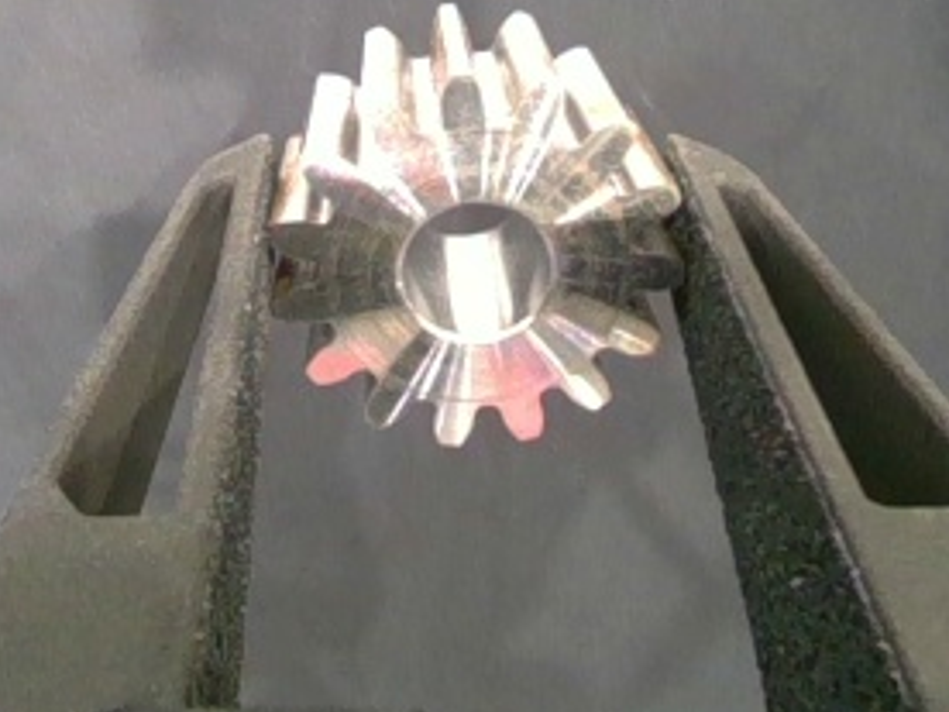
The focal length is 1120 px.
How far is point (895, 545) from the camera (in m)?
0.073
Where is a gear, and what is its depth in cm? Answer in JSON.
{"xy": [479, 194], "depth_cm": 10.8}
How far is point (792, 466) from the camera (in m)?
0.082
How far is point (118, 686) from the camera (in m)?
0.065
